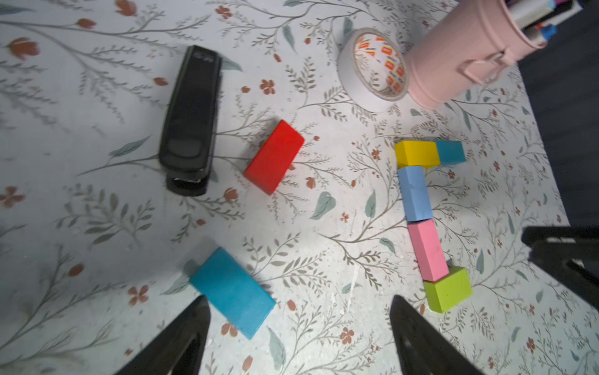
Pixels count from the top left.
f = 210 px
To point the jaws dead-on at the black stapler at pixel x=190, y=122, how much should they move horizontally and vertically in the gripper's own frame? (in millimeters)
Roughly 69 millimetres left and 62 millimetres up.
What's the left-right, up-down, front-back correction to get the jaws on the tape roll at pixel x=371, y=65? (in millimeters)
It's 98 millimetres right, 97 millimetres up and 258 millimetres forward.
Robot, how far forward along the approach axis is the teal block at pixel x=236, y=294 from your fingertips? (in millimeters)
That'd be 40 millimetres.
my fingertips and the pink bucket at pixel x=477, y=42, less than 500 millimetres apart? Write 1 for yes and 0 for no.
1
Relative to the gripper, is the teal block at pixel x=236, y=294 on the left? Write 1 for yes and 0 for no.
1
